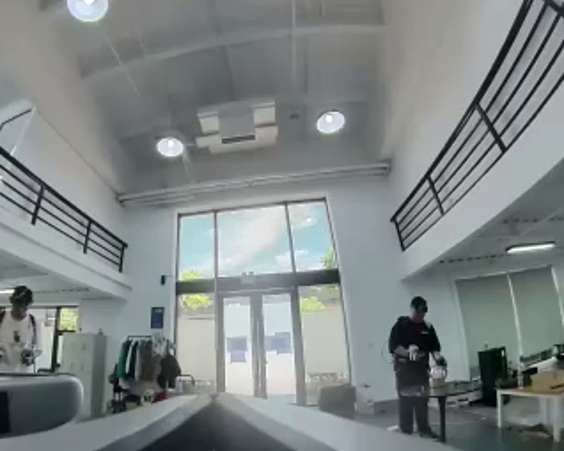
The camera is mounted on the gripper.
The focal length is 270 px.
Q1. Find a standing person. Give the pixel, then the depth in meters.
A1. (415, 370), 2.5 metres

